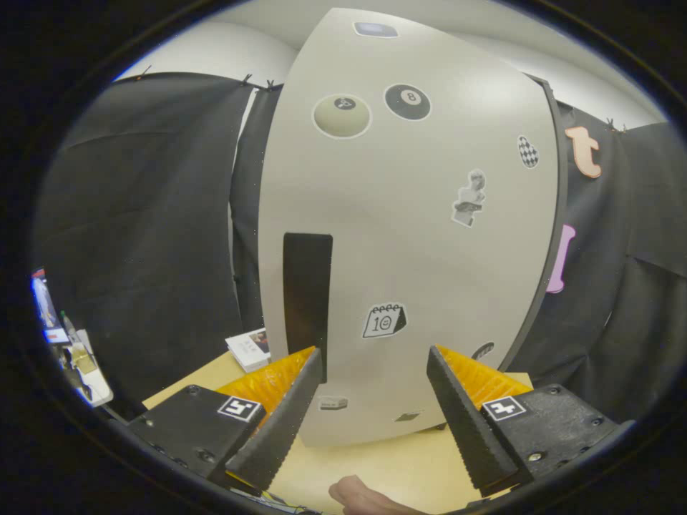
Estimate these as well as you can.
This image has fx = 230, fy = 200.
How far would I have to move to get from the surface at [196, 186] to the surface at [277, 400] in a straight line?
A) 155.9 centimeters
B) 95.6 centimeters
B
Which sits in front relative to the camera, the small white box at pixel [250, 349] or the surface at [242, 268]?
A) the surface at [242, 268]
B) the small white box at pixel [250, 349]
B
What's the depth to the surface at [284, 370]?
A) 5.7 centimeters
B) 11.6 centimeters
B
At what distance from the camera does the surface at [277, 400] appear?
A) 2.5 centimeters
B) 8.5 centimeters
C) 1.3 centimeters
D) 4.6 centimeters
B
